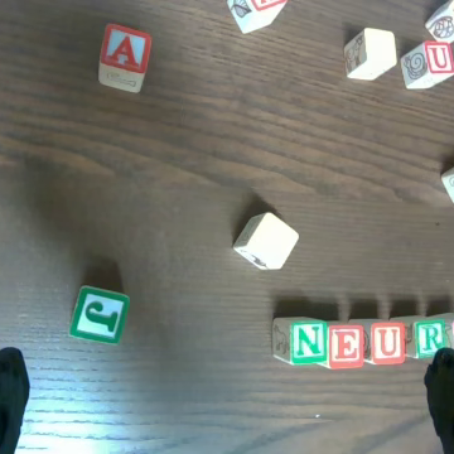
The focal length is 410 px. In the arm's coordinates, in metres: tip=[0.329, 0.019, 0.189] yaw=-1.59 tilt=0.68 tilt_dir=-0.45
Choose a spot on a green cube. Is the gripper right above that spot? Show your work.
Green cube: pixel (101, 308)
Spot straight below the gripper: (127, 316)
Error right in the image: about -0.019 m
Error up in the image: about 0.007 m
Image right, in the arm's axes = (cos(yaw), sin(yaw)) = (cos(-1.59), sin(-1.59)) = (-0.019, -1.000)
Image up, in the arm's axes = (-sin(yaw), cos(yaw)) = (1.000, -0.019)
Move = error right * image right + error up * image up = -0.019 * (-0.019, -1.000) + 0.007 * (1.000, -0.019) = (0.007, 0.019) m
Target = tip + move = (0.329, 0.019) + (0.007, 0.019) = (0.336, 0.038) m
Distance to move = sqrt(0.007^2 + 0.019^2) = 0.02025 m
Lined up (within 0.02 m)? 0.02025 >= 0.02, so no
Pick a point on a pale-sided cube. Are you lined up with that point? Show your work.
Pale-sided cube: pixel (370, 51)
Spot straight below the gripper: (127, 316)
Error right in the image: about 0.180 m
Error up in the image: about 0.213 m
Image right, in the arm's axes = (cos(yaw), sin(yaw)) = (cos(-1.59), sin(-1.59)) = (-0.019, -1.000)
Image up, in the arm's axes = (-sin(yaw), cos(yaw)) = (1.000, -0.019)
Move = error right * image right + error up * image up = 0.180 * (-0.019, -1.000) + 0.213 * (1.000, -0.019) = (0.210, -0.184) m
Target = tip + move = (0.329, 0.019) + (0.210, -0.184) = (0.539, -0.165) m
Distance to move = sqrt(0.210^2 + (-0.184)^2) = 0.279 m
Lined up (within 0.02 m)? 0.279 >= 0.02, so no
